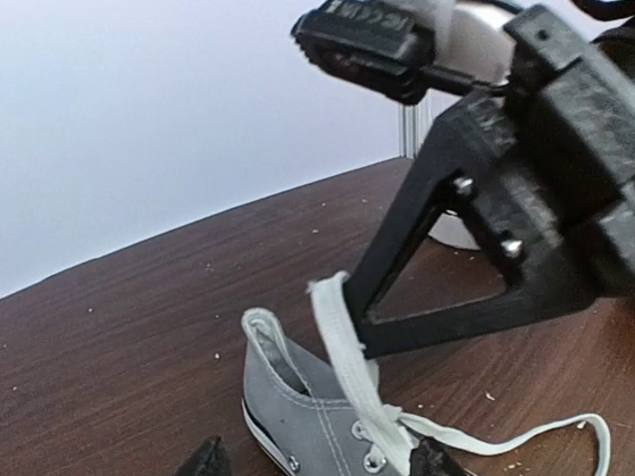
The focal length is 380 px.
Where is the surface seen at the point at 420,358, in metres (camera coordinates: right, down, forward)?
(0.077, 0.088, 0.266)

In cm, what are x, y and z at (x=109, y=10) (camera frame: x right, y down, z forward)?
(-27.9, -31.1, 40.4)

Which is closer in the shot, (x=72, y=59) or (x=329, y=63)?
(x=329, y=63)

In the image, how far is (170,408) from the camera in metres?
0.240

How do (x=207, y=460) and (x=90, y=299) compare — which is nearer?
(x=207, y=460)

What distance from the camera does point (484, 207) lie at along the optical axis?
0.309ft

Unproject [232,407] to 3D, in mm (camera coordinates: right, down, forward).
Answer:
(-59, 115, 240)

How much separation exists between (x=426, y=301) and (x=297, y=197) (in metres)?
0.316

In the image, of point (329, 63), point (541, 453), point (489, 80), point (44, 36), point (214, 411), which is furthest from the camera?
point (44, 36)

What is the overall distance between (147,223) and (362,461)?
0.491 m

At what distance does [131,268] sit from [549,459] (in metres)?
0.461

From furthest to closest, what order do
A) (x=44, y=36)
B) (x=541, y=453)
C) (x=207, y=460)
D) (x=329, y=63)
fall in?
1. (x=44, y=36)
2. (x=541, y=453)
3. (x=329, y=63)
4. (x=207, y=460)

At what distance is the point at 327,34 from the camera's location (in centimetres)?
12.5

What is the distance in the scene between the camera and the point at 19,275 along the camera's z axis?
1.402 feet

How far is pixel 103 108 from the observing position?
445mm

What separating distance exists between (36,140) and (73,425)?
374mm

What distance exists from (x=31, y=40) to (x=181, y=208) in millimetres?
336

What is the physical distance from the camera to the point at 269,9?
538 millimetres

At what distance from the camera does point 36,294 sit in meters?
0.395

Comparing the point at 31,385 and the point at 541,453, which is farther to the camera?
the point at 31,385

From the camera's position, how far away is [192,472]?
2.78 inches

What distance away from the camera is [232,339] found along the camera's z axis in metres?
0.306

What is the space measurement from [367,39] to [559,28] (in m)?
0.068
